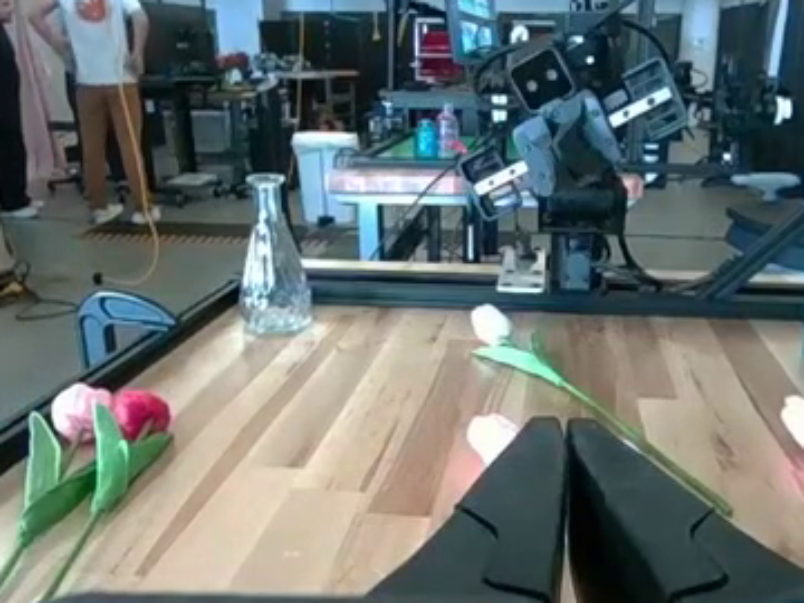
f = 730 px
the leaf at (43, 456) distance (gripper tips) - 43.8 centimetres
